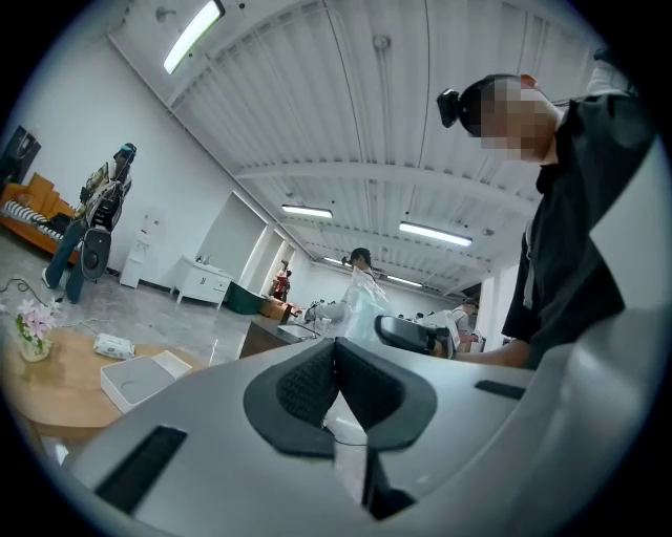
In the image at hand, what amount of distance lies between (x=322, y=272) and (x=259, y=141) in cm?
421.8

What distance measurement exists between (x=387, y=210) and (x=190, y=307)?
13.405ft

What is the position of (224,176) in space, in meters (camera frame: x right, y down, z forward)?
(-2.455, -1.942, 2.812)

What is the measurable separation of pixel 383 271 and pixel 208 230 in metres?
5.083

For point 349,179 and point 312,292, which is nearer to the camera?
point 349,179

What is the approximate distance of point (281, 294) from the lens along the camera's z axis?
5077 mm

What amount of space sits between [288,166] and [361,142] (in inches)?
52.87

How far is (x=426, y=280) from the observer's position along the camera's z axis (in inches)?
184.32

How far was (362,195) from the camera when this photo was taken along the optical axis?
264.9cm

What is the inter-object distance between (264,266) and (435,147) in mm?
5155

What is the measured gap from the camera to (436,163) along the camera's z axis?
1.550m

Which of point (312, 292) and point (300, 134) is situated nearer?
point (300, 134)

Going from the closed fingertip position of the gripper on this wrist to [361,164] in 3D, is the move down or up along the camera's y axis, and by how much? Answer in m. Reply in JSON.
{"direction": "up", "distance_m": 1.455}

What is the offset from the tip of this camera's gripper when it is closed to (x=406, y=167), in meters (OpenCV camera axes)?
(0.930, -1.327, 1.668)

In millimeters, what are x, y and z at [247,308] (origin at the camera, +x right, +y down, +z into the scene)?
(-2275, 1161, 3707)

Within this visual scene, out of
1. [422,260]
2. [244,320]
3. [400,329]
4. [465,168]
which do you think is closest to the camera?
[400,329]

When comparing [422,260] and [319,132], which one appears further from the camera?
[422,260]

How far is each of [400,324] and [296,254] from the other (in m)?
5.715

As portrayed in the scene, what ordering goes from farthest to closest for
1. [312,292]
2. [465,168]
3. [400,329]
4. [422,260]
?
[312,292], [422,260], [465,168], [400,329]

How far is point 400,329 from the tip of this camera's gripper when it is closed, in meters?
0.088

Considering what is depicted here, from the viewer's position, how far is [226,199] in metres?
3.069

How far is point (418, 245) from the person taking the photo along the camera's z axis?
136.52 inches

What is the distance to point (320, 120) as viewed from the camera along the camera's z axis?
4.997 feet

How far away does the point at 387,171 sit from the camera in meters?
1.834

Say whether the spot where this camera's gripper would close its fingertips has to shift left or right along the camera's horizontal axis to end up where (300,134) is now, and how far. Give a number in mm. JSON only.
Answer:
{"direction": "left", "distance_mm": 483}

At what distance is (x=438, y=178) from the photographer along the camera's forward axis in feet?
5.327

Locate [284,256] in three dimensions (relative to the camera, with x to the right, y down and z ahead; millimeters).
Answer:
(-1742, -266, 5229)
